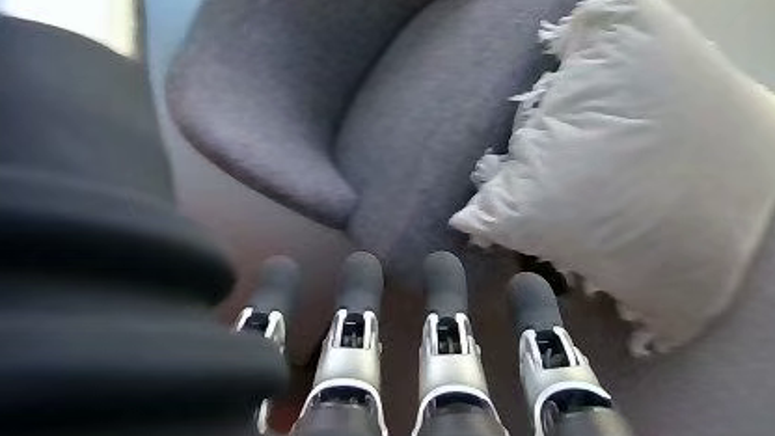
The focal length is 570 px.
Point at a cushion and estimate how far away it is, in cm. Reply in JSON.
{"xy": [643, 172], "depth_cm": 70.2}
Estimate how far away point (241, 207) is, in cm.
147.4
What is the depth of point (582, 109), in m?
0.722
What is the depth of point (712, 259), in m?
0.742
